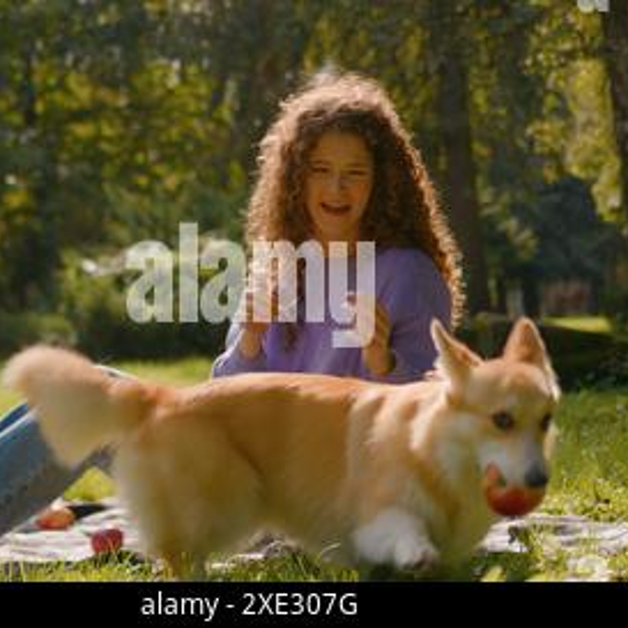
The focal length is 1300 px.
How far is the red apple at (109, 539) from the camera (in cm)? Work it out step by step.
Opposite edges: (89, 540), (123, 540)
Physical size ~ 11.7 cm
Apparent size = 123 - 89 = 34 px
Depth = focal length * physical size / apparent size = 1300 * 11.7 / 34 = 447.4 cm
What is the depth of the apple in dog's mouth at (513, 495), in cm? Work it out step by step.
Opposite edges: (484, 492), (545, 492)
Physical size ~ 14.6 cm
Apparent size = 545 - 484 = 61 px
Depth = focal length * physical size / apparent size = 1300 * 14.6 / 61 = 311.1 cm
